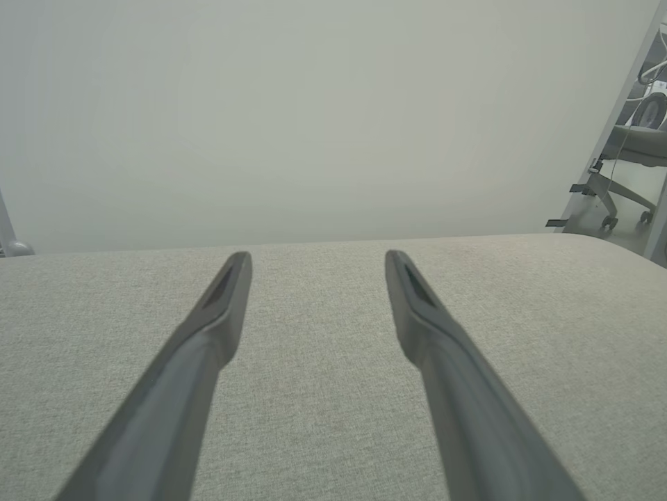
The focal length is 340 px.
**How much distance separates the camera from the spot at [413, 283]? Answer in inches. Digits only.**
3.7

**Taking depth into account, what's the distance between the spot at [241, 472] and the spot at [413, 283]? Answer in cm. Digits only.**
17.2

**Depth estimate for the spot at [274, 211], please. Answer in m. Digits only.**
0.644

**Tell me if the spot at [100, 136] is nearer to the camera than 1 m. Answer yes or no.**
Yes

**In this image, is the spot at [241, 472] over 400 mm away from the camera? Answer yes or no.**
No

